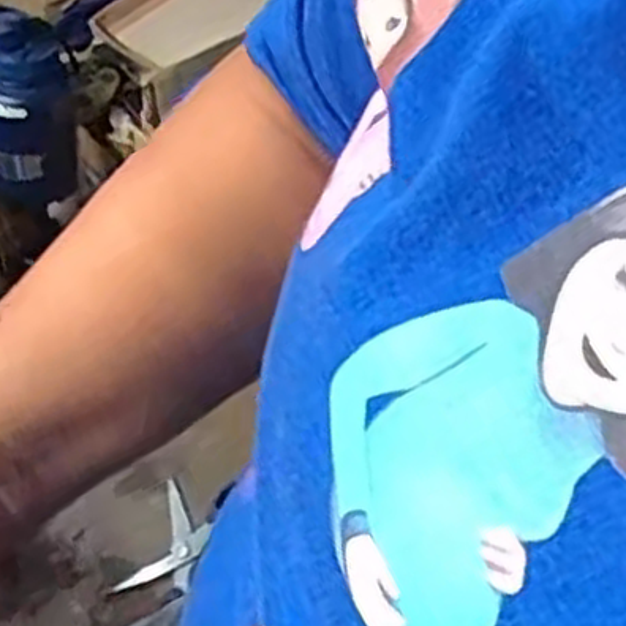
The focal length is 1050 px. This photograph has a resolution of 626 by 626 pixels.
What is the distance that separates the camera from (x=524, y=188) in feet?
0.602

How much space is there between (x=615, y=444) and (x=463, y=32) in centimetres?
8.2

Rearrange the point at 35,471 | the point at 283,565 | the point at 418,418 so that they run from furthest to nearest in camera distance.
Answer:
the point at 35,471 > the point at 283,565 > the point at 418,418

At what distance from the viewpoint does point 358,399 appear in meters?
0.190

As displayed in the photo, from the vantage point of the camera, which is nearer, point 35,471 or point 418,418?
point 418,418

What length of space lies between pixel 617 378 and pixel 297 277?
8.4 cm

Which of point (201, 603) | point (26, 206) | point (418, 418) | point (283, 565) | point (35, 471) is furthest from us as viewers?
point (26, 206)

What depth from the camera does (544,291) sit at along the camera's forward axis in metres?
0.179

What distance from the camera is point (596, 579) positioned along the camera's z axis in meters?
0.162

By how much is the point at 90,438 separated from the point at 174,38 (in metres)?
0.884

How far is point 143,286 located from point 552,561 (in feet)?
0.656

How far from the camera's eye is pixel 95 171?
1144 millimetres

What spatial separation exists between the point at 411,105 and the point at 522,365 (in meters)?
0.056

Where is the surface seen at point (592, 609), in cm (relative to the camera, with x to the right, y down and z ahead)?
(4.0, 4.3, 16.1)

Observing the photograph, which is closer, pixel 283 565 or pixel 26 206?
pixel 283 565

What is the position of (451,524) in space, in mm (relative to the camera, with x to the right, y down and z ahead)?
(22, 33, 174)

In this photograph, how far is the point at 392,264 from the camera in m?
0.192

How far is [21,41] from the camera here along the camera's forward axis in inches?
35.52

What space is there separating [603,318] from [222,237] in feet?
0.604

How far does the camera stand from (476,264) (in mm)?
185

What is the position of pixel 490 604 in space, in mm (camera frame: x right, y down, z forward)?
(27, 44, 168)

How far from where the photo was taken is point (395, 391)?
0.608 ft

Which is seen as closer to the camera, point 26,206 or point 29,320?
point 29,320
